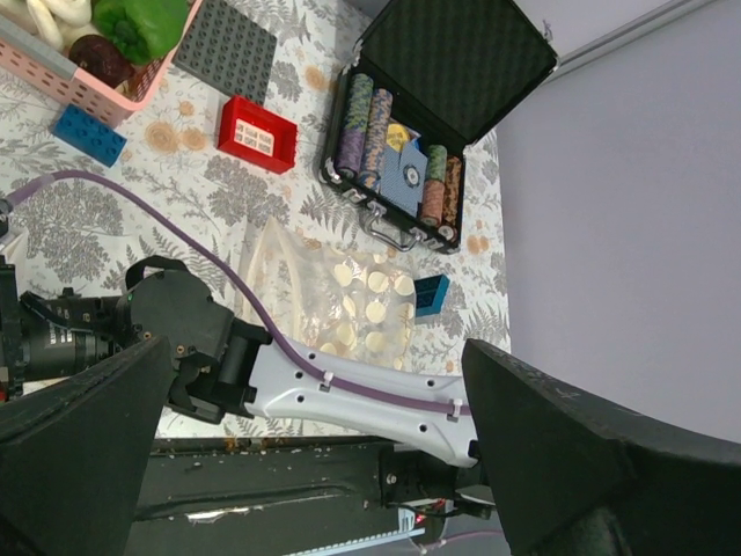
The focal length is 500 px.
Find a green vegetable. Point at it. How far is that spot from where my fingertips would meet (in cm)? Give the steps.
Where the fingertips would meet: pixel (314, 346), depth ≈ 14.9 cm
Green vegetable: pixel (140, 23), depth ≈ 46.3 cm
Ahead = object depth − fingertip depth = 46.3 − 14.9 = 31.4 cm
Right of the fingertips ≈ -16.8 cm
Down from the fingertips ≈ -26.2 cm
Straight-line distance = √(ahead² + right² + down²) = √(31.4² + (-16.8)² + (-26.2)²) = 44.2 cm
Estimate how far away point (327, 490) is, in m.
0.636
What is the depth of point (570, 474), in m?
0.083
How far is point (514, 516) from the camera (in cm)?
10.7
